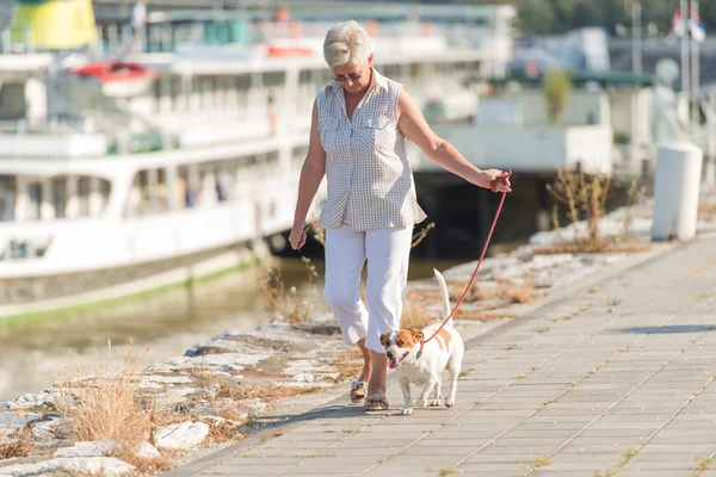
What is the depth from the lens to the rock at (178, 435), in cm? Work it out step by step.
Edge pixels: (154, 441), (209, 431)
Real size across the view: about 22.2 cm
Apparent size = sqrt((209 - 154)^2 + (441 - 431)^2) = 56 px
Focal length: about 3020 px
Distance from the camera = focal length * real size / apparent size = 3020 * 22.2 / 56 = 1197.2 cm
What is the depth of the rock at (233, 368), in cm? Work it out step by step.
Edge pixels: (221, 366), (243, 369)
Real size across the view: about 11.7 cm
Apparent size = sqrt((243 - 221)^2 + (369 - 366)^2) = 22 px
Distance from the camera = focal length * real size / apparent size = 3020 * 11.7 / 22 = 1606.1 cm
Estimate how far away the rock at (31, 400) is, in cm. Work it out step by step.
Edge pixels: (2, 406), (54, 396)
Real size across the view: about 24.6 cm
Apparent size = sqrt((54 - 2)^2 + (406 - 396)^2) = 53 px
Distance from the camera = focal length * real size / apparent size = 3020 * 24.6 / 53 = 1401.7 cm
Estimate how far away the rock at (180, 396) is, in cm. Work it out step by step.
Edge pixels: (157, 401), (198, 389)
Real size across the view: about 20.1 cm
Apparent size = sqrt((198 - 157)^2 + (401 - 389)^2) = 43 px
Distance from the camera = focal length * real size / apparent size = 3020 * 20.1 / 43 = 1411.7 cm
